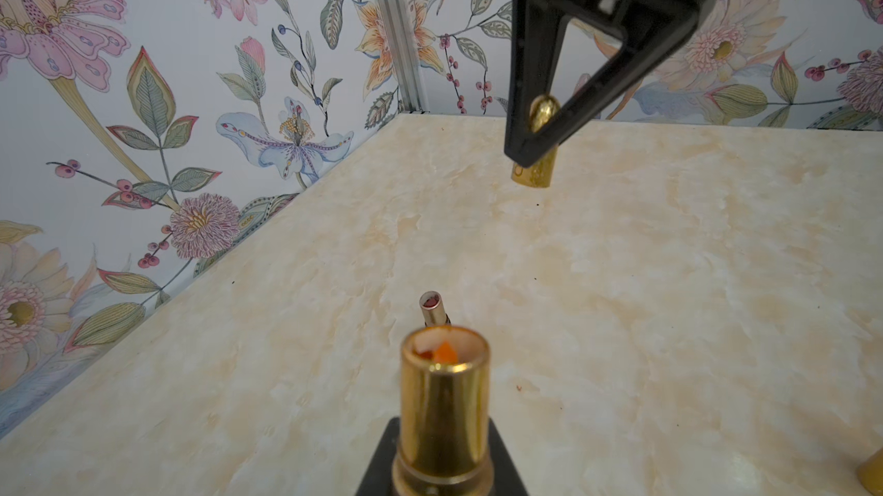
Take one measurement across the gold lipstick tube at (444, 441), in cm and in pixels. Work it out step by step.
Real span ≈ 1.6 cm
Endpoints: (398, 441), (487, 441)
Span in pixels = 487 - 398 = 89 px
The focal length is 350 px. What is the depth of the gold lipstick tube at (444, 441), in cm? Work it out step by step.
Depth = focal length · real span / span in pixels = 350 · 1.6 / 89 = 6.3 cm
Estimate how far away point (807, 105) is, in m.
0.465
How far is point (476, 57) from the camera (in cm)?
65.8
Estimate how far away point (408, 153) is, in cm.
57.5
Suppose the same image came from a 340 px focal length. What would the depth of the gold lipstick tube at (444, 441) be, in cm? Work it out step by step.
Depth = focal length · real span / span in pixels = 340 · 1.6 / 89 = 6.1 cm
